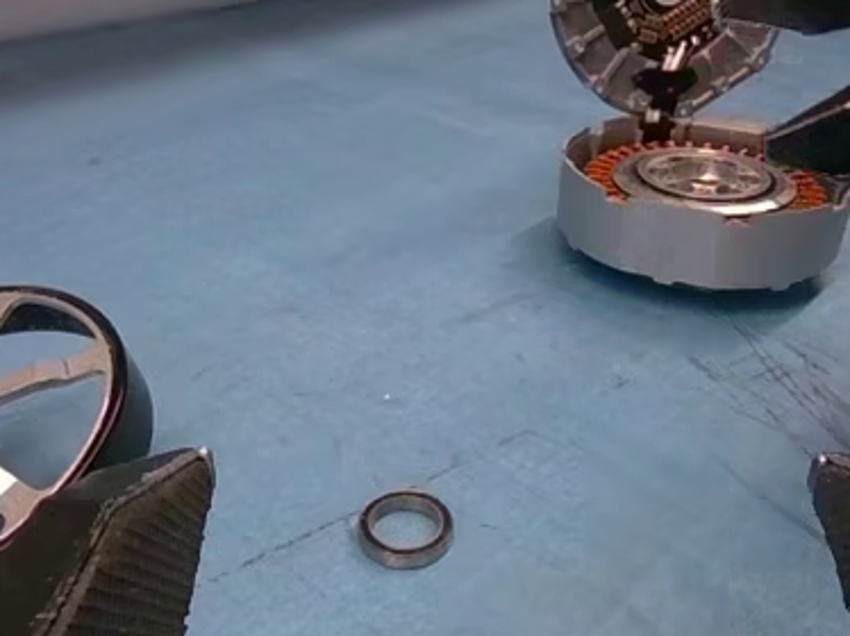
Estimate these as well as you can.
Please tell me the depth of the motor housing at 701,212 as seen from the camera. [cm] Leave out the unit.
26.0

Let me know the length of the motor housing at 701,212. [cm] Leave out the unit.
8.8

